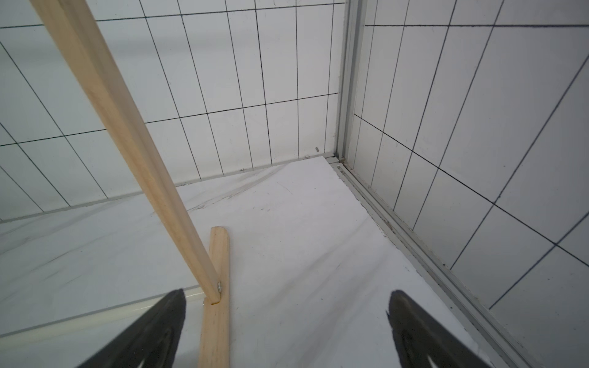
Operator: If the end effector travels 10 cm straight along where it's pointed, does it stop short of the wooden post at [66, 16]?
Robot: No.
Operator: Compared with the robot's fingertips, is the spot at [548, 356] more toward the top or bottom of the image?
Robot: Bottom.
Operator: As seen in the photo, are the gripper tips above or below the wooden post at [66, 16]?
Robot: Below.
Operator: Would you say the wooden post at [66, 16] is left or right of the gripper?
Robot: Left.
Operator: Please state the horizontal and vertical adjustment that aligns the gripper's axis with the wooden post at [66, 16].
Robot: Left: 11.0 cm, then up: 11.2 cm.
